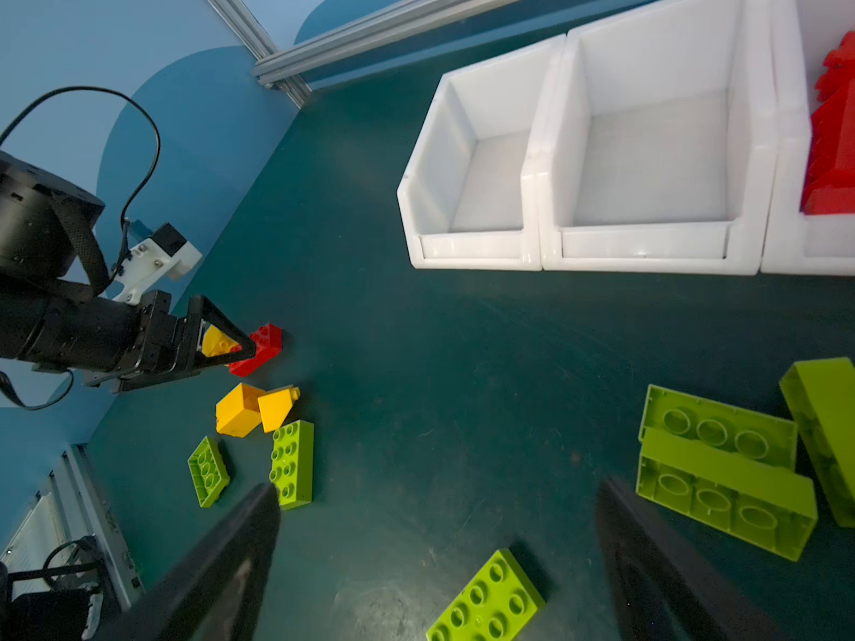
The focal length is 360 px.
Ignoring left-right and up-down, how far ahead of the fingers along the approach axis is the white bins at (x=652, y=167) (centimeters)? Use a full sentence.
The forward distance from the fingertips along the approach axis to the white bins at (x=652, y=167) is 24.7 cm.
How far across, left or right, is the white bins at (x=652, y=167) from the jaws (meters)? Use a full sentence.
The left/right gap between the gripper fingers and the white bins at (x=652, y=167) measures 0.182 m right.
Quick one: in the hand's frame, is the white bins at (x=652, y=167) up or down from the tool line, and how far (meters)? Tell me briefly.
Move 0.052 m up.
